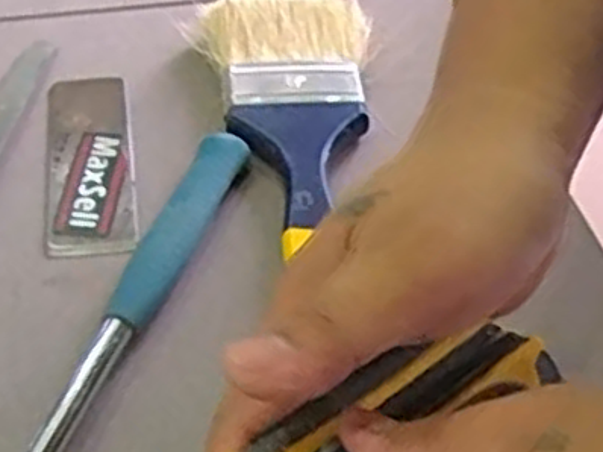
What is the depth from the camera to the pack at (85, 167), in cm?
50.1
